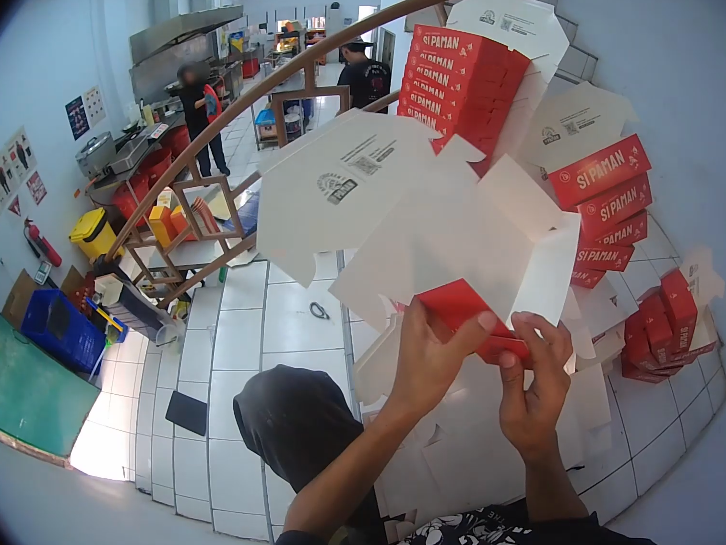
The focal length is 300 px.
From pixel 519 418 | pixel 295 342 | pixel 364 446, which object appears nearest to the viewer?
pixel 519 418

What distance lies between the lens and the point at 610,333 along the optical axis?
0.428 meters

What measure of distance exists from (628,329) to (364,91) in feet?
6.383

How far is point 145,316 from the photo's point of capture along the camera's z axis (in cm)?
142.9

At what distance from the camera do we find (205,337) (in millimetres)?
1306

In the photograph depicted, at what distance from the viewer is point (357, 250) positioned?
0.771ft

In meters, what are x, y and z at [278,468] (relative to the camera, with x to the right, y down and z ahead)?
(-0.105, 0.231, 0.282)

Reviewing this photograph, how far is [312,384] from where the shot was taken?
306 mm

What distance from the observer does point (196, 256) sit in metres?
1.389

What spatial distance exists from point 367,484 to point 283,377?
14.8 cm

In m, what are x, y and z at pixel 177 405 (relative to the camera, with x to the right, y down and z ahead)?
(-0.909, 0.633, 1.105)

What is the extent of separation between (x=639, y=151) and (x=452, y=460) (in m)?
0.532

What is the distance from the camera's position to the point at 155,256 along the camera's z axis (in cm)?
140.8

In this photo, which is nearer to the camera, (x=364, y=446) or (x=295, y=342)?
(x=364, y=446)

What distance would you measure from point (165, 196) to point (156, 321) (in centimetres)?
73.8

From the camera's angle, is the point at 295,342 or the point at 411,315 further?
the point at 295,342

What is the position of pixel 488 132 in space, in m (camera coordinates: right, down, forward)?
(0.210, -0.241, 0.429)

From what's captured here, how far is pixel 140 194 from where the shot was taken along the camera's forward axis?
2175 millimetres

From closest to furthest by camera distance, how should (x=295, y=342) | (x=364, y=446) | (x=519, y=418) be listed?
(x=519, y=418)
(x=364, y=446)
(x=295, y=342)

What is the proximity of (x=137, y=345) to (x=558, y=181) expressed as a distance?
8.866 ft

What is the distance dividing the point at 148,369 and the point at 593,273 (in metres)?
2.295

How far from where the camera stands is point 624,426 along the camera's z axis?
1.373 ft
